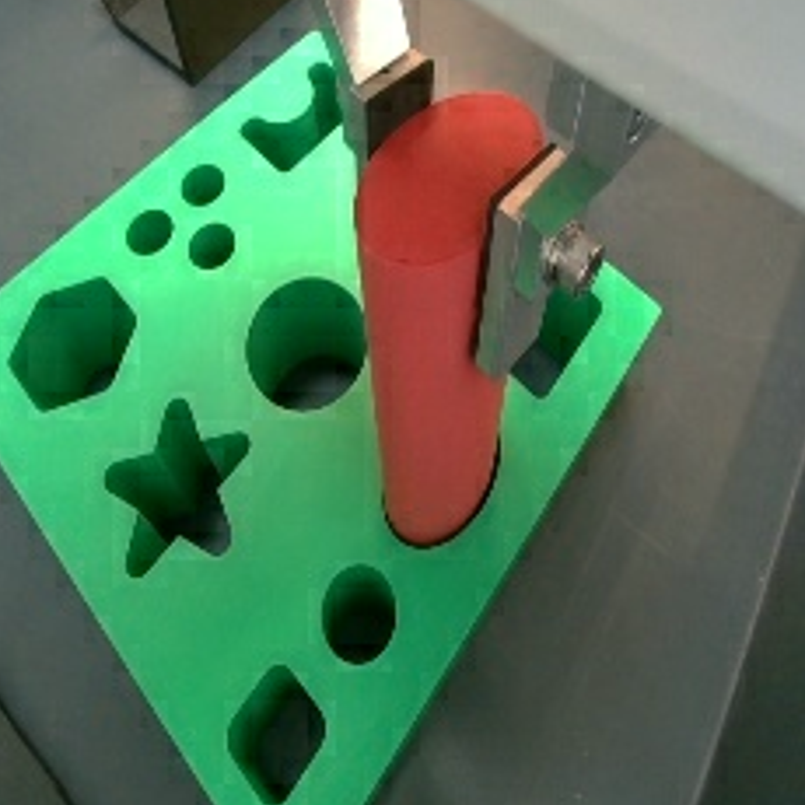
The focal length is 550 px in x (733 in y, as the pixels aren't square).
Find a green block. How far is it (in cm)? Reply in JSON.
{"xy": [138, 383], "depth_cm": 23.1}
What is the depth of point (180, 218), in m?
0.265
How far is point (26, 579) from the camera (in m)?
0.247
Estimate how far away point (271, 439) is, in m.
0.223
